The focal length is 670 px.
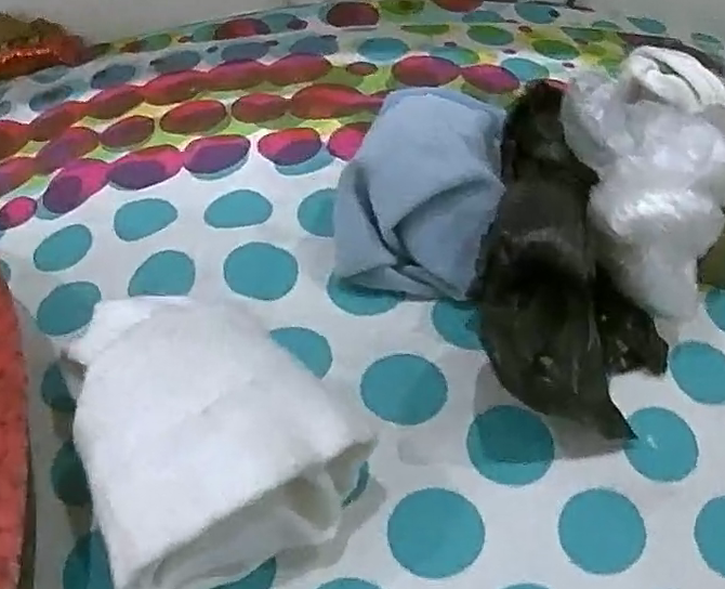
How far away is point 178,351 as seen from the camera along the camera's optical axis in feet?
0.455

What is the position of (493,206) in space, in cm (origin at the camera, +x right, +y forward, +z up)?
(4.0, 20.1, 2.8)

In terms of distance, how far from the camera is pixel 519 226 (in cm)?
17.5

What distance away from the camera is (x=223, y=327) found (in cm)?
14.7

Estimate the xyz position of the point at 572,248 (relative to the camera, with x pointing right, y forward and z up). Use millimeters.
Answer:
(55, 171, 14)

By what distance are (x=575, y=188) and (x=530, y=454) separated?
81 millimetres

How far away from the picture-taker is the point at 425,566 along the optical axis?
15.2cm

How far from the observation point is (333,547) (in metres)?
0.156

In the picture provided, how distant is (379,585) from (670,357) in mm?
117

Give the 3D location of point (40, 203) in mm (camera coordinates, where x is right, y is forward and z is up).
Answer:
(-131, 255, 45)

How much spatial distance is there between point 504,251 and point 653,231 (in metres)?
0.043

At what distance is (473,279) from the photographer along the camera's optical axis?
0.656ft

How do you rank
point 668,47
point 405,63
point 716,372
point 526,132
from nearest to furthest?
point 716,372, point 526,132, point 405,63, point 668,47

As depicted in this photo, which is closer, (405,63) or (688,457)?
(688,457)

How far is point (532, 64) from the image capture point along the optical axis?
31.4cm

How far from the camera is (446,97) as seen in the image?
0.245m

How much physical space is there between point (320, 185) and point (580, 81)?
10.1 centimetres

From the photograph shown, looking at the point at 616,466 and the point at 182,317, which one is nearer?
the point at 182,317

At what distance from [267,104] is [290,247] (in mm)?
97

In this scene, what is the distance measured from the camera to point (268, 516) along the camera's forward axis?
0.135m

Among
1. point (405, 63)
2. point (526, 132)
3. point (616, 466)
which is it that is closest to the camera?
point (616, 466)

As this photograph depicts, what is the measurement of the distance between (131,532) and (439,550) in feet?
0.251

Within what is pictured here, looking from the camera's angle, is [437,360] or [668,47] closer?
[437,360]
